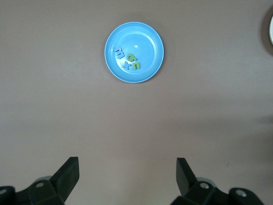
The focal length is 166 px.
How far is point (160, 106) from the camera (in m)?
0.596
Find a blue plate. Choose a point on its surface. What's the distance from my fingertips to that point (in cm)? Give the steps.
Where the fingertips would meet: at (127, 166), depth ≈ 16.4 cm
Blue plate: at (146, 40), depth ≈ 56.2 cm
Forward = object depth - fingertip depth = 56.2 - 16.4 = 39.8 cm
Right of the fingertips ≈ 4.1 cm
Down from the fingertips ≈ -28.0 cm
Straight-line distance = sqrt(forward^2 + right^2 + down^2) = sqrt(39.8^2 + 4.1^2 + (-28.0)^2) = 48.8 cm
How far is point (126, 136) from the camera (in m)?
0.618
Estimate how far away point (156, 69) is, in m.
0.560
